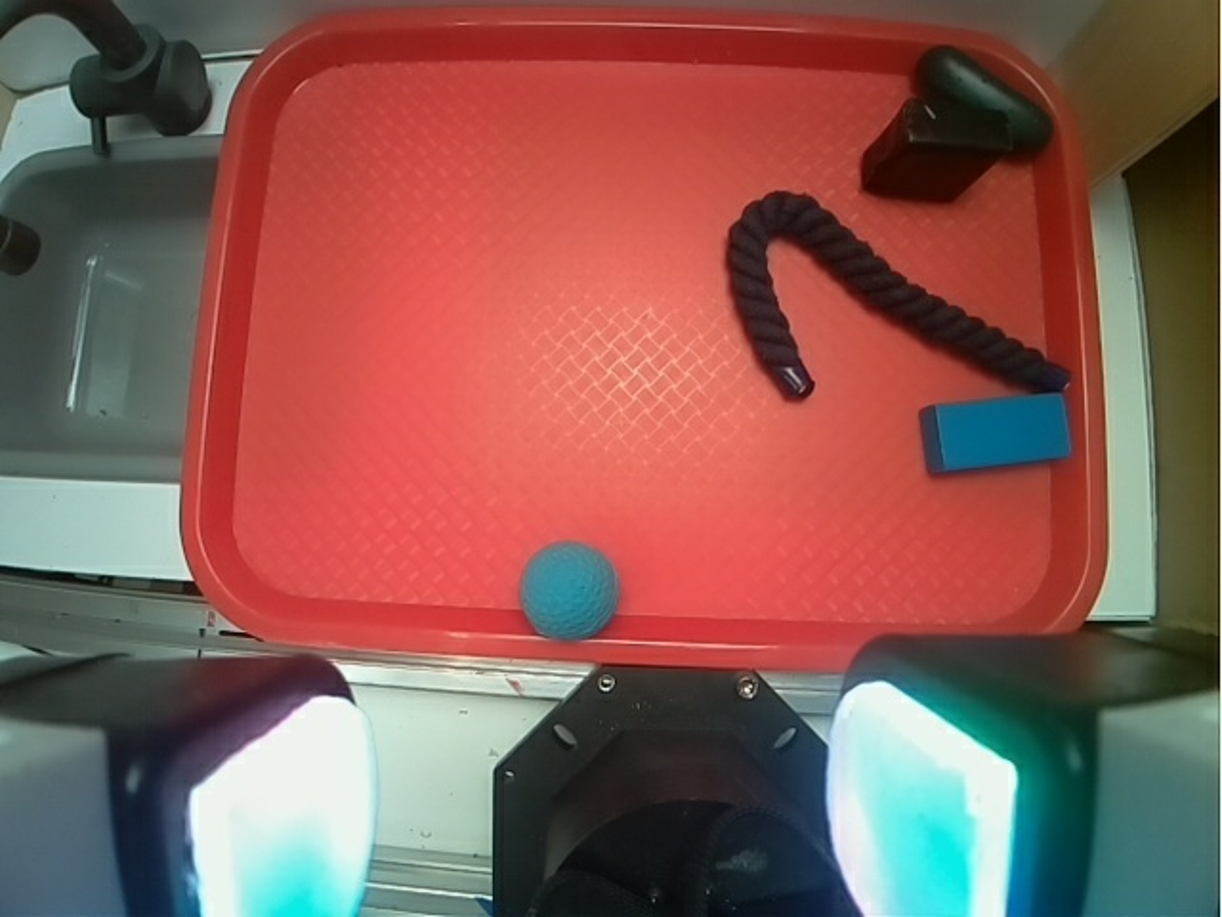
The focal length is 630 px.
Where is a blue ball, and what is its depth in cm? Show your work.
Pixel: (569, 591)
Edge pixels: (520, 592), (619, 592)
Span in pixels = 619 - 520 = 99 px
Physical span: about 4.0 cm
Distance from the camera = focal length * physical span / span in pixels = 630 * 4.0 / 99 = 25.5 cm
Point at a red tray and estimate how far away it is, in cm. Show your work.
Pixel: (212, 383)
Edge pixels: (199, 320), (1098, 354)
Span in pixels = sqrt((1098 - 199)^2 + (354 - 320)^2) = 900 px
Physical span: about 40.5 cm
Distance from the camera = focal length * physical span / span in pixels = 630 * 40.5 / 900 = 28.4 cm
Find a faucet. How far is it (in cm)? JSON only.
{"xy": [134, 79], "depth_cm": 26.8}
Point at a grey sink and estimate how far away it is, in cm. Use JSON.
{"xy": [96, 308], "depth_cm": 29.4}
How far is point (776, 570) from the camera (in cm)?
27.4
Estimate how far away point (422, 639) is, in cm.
26.3
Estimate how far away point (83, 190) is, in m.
0.30
